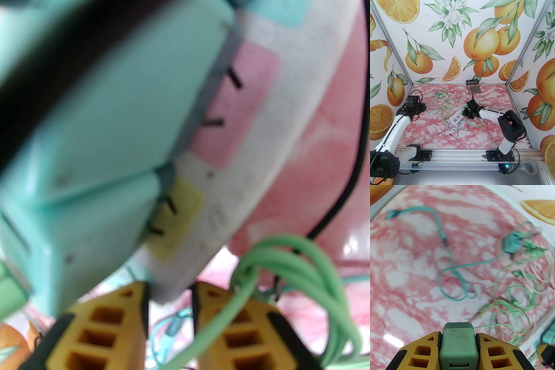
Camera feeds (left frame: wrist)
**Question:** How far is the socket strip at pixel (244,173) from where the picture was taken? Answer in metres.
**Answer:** Roughly 0.061 metres.

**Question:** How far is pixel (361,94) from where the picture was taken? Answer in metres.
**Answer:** Roughly 0.061 metres.

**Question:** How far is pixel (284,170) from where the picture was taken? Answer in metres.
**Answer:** Roughly 0.084 metres.

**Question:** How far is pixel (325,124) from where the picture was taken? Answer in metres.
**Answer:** Roughly 0.072 metres.

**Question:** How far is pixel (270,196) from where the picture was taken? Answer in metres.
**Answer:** Roughly 0.090 metres.

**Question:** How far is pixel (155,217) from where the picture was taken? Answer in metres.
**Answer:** Roughly 0.078 metres.

